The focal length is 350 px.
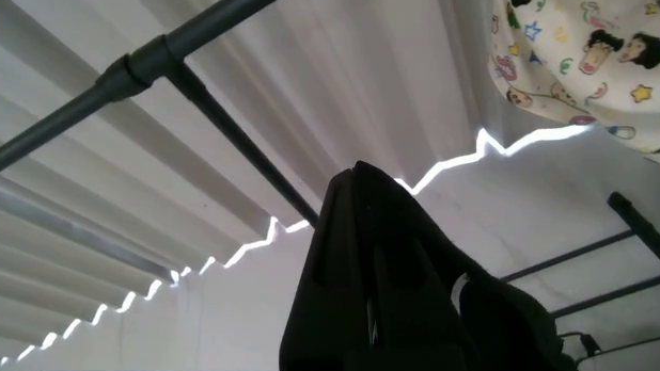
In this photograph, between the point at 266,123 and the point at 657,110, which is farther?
the point at 266,123

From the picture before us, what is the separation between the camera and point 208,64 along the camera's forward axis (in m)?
0.946

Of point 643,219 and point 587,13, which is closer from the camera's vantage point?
point 587,13

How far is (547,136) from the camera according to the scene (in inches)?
51.41

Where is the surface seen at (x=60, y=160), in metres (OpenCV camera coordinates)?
(-0.829, -0.077, 1.048)

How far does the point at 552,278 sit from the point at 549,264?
0.046m

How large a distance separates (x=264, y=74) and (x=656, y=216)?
1240 mm

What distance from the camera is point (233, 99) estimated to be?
1069 mm

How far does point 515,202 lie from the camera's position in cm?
123.5

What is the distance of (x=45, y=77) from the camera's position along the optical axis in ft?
2.719

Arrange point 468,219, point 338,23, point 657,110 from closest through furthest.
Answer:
point 657,110 → point 338,23 → point 468,219

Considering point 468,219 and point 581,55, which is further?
point 468,219

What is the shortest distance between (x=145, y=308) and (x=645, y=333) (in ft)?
6.262

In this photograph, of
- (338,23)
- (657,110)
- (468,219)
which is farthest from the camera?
(468,219)

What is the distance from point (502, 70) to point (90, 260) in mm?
1659

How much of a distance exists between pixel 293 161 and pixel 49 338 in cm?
172.9

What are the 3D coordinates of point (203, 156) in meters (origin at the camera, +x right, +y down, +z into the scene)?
(-0.448, -0.103, 1.225)

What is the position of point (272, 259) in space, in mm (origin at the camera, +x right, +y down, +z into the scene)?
(-252, 328, 1527)

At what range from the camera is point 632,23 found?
46.2 cm

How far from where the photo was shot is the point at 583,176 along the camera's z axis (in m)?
1.185

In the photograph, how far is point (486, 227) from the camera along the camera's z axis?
48.46 inches

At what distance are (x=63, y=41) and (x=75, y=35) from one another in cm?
3.0

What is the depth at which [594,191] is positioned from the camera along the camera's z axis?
1148 millimetres
